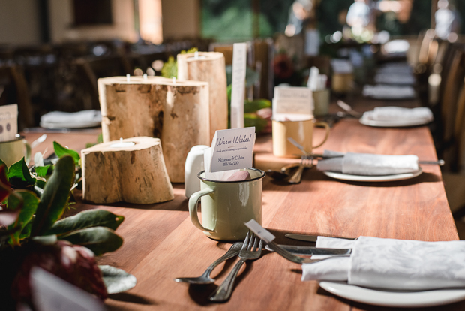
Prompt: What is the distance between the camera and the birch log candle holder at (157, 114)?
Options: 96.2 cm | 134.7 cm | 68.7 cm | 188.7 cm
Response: 134.7 cm

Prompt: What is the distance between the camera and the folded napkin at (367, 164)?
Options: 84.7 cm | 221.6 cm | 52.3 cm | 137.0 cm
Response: 137.0 cm

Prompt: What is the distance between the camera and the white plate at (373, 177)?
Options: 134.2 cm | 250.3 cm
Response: 134.2 cm

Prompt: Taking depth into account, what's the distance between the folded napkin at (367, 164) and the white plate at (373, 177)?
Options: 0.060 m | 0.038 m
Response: 0.038 m

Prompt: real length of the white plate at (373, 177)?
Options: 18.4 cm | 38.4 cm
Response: 18.4 cm

